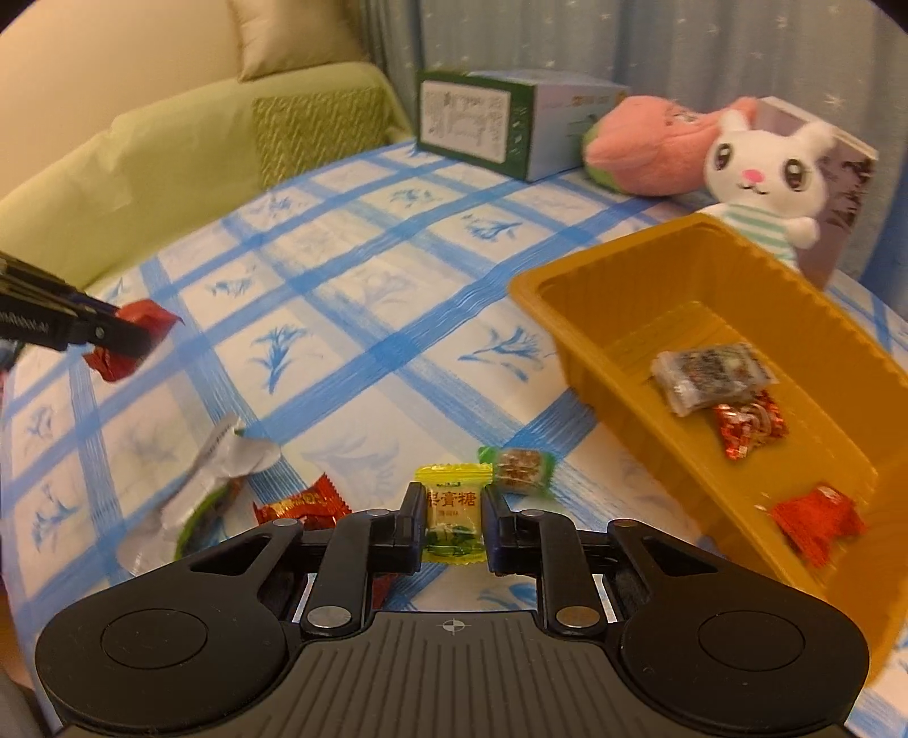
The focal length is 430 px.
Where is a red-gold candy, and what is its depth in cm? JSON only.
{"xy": [748, 428], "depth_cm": 20.6}
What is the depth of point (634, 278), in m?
0.26
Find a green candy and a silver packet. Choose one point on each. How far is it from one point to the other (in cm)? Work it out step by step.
Green candy: at (520, 471), depth: about 20.5 cm
Silver packet: at (709, 374), depth: about 22.5 cm
Offset across the image: about 13.3 cm
Depth offset = 22.5 - 20.5 = 2.0 cm
Total distance = sqrt(offset across the image^2 + depth offset^2) = sqrt(13.3^2 + 2.0^2) = 13.4 cm
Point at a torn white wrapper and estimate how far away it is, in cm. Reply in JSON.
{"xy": [222, 471], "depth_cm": 19.5}
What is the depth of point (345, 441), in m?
0.23
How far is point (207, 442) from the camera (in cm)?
20.7
